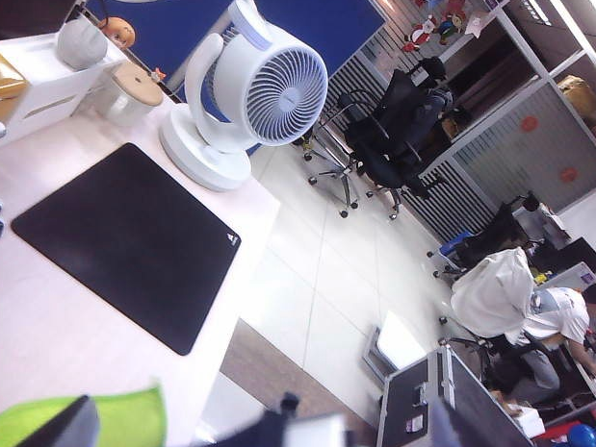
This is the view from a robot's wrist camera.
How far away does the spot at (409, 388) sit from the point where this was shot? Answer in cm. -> 199.4 centimetres
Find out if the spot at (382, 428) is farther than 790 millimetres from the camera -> yes
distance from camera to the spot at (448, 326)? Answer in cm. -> 368.5 centimetres
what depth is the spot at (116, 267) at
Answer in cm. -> 59.3 centimetres
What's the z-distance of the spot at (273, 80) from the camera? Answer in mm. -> 771 millimetres
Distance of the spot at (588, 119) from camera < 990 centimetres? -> yes
